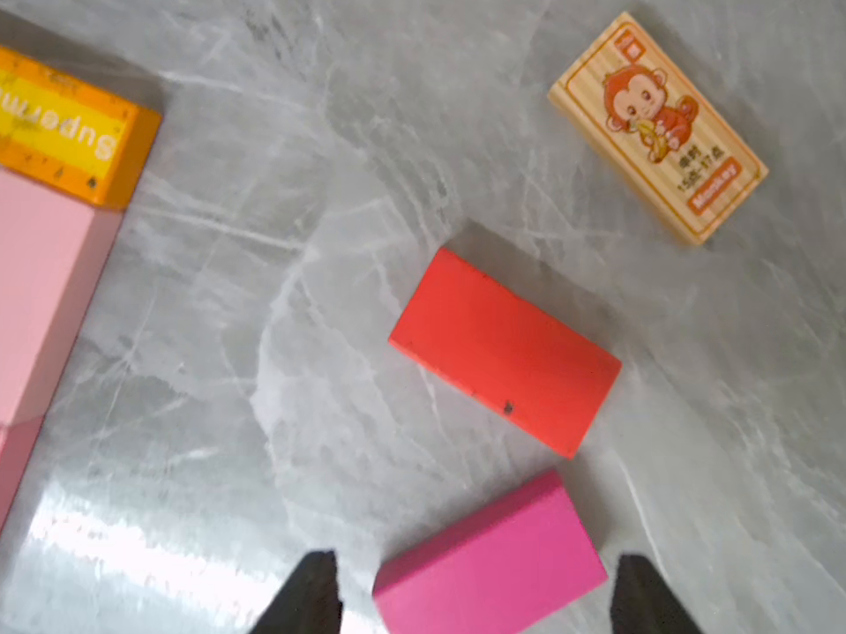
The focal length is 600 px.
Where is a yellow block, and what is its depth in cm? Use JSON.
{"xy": [62, 131], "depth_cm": 16.2}
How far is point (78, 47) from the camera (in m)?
0.18
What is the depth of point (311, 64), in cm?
17.9
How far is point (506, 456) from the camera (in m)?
0.18
